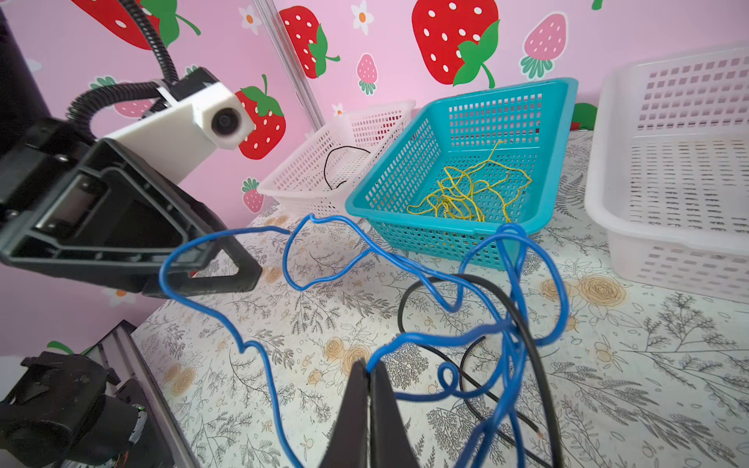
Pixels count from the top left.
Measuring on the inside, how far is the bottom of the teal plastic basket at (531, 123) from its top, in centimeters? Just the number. 10.0
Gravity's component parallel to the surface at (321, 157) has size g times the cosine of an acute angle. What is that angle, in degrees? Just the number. 11
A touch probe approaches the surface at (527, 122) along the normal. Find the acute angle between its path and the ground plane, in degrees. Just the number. 10
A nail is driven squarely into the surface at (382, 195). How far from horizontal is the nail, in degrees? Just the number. 13
